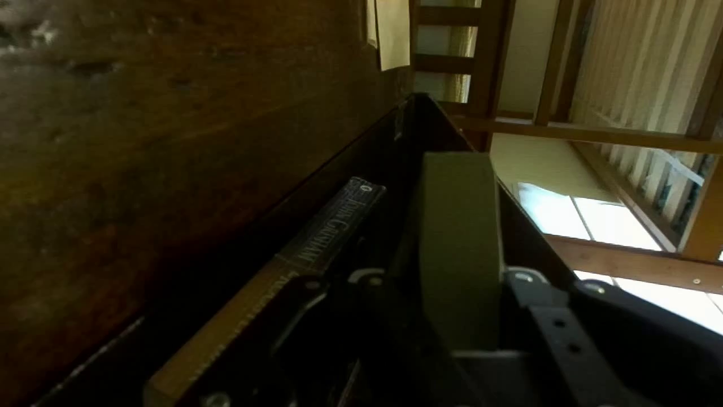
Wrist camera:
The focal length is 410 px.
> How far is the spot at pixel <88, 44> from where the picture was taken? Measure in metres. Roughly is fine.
0.10 m.
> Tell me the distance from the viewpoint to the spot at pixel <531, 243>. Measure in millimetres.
513 mm.
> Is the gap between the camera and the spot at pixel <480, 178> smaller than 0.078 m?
No.
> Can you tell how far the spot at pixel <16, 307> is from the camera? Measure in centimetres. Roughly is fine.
9 cm.
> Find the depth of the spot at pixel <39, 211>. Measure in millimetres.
90 mm.
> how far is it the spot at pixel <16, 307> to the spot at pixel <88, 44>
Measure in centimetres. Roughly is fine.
6 cm.
